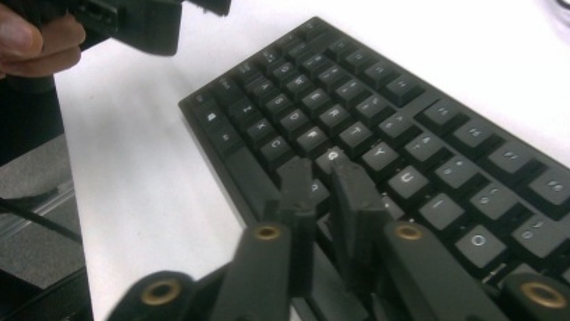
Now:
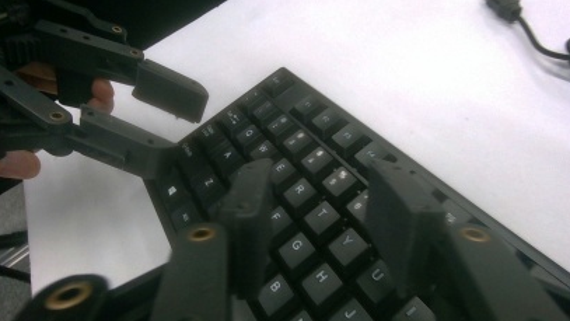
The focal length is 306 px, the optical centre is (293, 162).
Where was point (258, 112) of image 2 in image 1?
[293, 52]
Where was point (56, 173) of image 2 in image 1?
[93, 109]
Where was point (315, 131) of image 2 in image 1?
[348, 67]
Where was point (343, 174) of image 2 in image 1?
[375, 100]
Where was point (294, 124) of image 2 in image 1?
[328, 62]
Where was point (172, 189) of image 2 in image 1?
[212, 116]
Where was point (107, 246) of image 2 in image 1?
[146, 168]
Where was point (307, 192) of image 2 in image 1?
[341, 115]
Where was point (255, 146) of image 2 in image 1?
[291, 80]
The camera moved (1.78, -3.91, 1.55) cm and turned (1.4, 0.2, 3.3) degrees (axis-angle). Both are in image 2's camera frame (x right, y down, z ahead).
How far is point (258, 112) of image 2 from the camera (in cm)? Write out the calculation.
Same point in image 1: (293, 52)
Lens distortion: small
Corrected for the turn = (293, 52) rotated by (-1.4, -0.2, -3.3) degrees = (286, 61)
Parallax in y = 61 - 112 = -51 px
Pixels from centre = 61 - 162 = -101 px
Depth = (focal length * move down - pixels from centre * move ahead) / parallax = (306 * (-3.91) - (-101) * 1.55) / (-51) = (-1196.46 - (-156.55)) / (-51) = -1039.91 / (-51) = 20.4 cm
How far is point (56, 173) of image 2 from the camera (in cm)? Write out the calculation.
Same point in image 1: (93, 109)
Lens distortion: small
Corrected for the turn = (93, 109) rotated by (-1.4, -0.2, -3.3) degrees = (90, 128)
Parallax in y = 128 - 173 = -45 px
Pixels from centre = 128 - 162 = -34 px
Depth = (focal length * move down - pixels from centre * move ahead) / parallax = (306 * (-3.91) - (-34) * 1.55) / (-45) = (-1196.46 - (-52.7)) / (-45) = -1143.76 / (-45) = 25.4 cm
